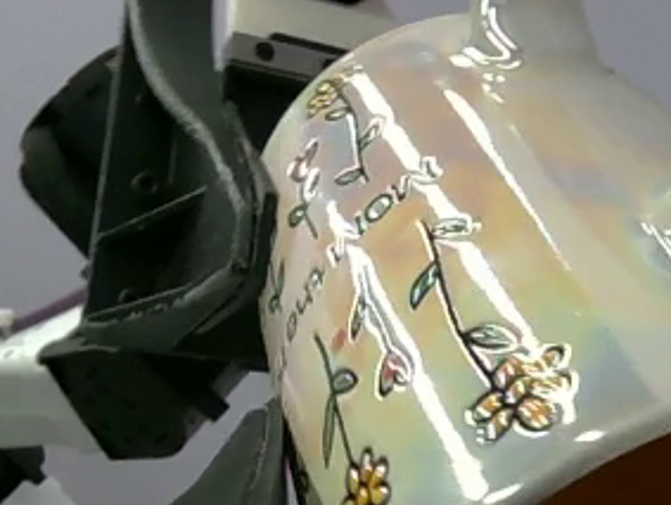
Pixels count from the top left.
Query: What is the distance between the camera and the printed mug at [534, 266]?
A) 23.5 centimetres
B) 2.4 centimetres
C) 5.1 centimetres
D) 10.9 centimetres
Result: D)
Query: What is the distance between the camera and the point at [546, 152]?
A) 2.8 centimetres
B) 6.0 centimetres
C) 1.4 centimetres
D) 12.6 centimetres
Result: D)
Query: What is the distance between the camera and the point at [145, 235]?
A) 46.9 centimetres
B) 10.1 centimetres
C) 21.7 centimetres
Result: C)
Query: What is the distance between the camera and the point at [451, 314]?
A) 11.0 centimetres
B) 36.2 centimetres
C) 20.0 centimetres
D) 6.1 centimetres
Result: A)
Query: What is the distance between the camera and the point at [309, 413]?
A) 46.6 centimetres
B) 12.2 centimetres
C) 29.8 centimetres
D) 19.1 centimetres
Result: B)
